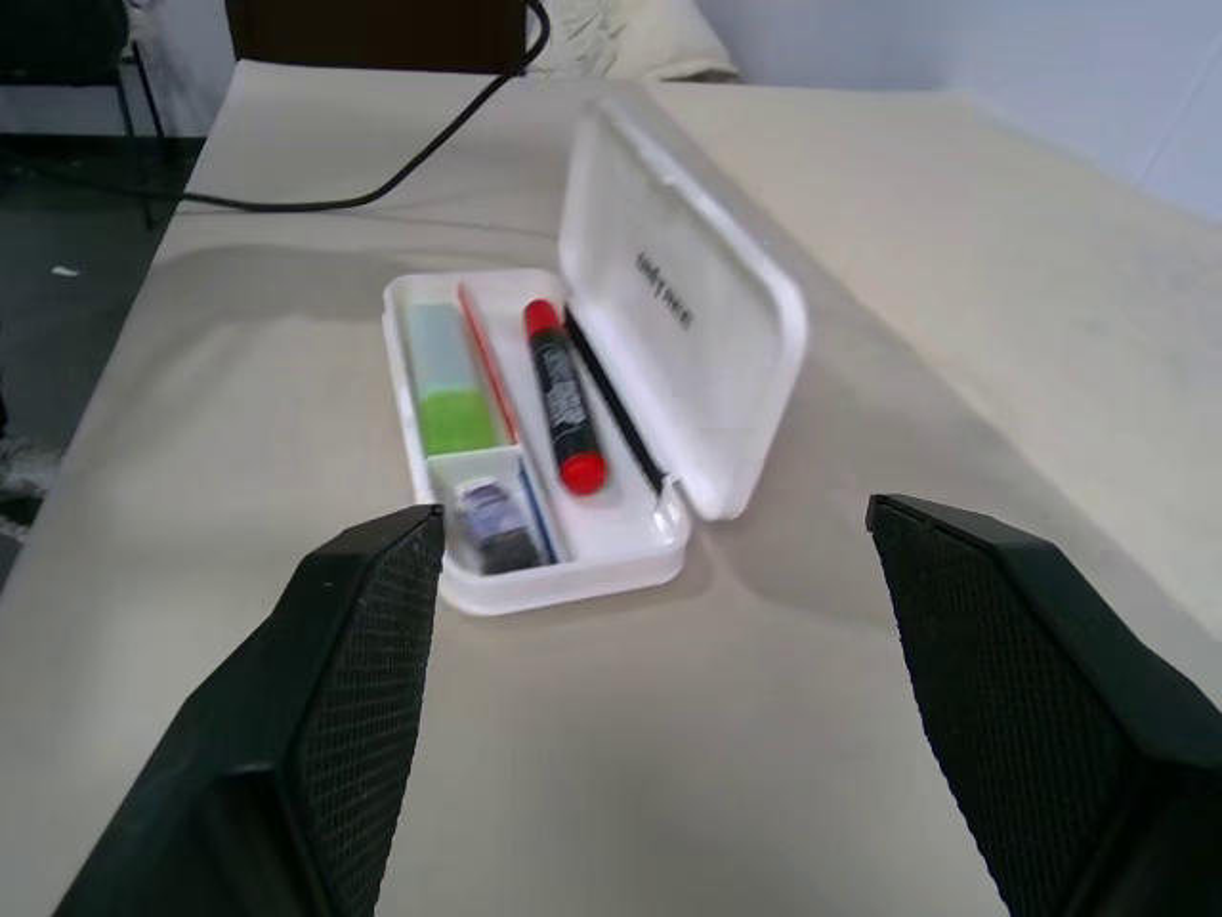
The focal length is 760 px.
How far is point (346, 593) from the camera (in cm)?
7.2
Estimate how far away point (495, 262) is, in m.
0.41
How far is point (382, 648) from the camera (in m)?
0.08
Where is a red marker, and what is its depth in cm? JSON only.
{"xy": [575, 440], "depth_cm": 27.7}
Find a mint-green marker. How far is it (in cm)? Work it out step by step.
Pixel: (451, 405)
Opposite edges: (414, 386), (474, 371)
Apparent span = √((474 - 414)² + (386 - 371)²) = 62 px
Actual span ≈ 2.4 cm
Distance = focal length · actual span / apparent span = 760 · 2.4 / 62 = 29.4 cm
